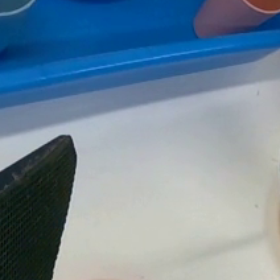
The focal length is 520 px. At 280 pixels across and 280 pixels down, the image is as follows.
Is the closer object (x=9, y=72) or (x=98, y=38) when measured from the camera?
(x=9, y=72)

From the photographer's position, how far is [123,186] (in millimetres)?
606

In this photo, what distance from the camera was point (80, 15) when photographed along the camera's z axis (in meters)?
0.65

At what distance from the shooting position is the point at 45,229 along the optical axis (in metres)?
0.13

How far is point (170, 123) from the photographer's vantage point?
2.140 ft

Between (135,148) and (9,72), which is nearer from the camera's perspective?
(9,72)

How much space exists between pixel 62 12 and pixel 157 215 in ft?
0.89

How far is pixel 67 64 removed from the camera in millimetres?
465

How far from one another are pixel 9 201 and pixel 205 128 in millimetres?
575

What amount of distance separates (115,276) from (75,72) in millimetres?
235

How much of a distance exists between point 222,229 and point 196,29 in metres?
0.27

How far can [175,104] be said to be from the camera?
2.174 ft

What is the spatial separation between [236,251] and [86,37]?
12.56 inches

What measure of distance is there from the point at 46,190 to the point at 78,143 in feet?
1.57

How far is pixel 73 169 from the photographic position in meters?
0.15

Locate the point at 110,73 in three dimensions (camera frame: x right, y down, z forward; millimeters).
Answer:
(-27, -63, 485)

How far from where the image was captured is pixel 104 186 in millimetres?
599

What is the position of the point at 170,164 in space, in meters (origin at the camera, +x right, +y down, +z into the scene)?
(0.039, 0.029, 0.635)

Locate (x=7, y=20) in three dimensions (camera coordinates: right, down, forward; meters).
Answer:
(-0.122, -0.111, 0.486)

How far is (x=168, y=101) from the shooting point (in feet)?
2.17
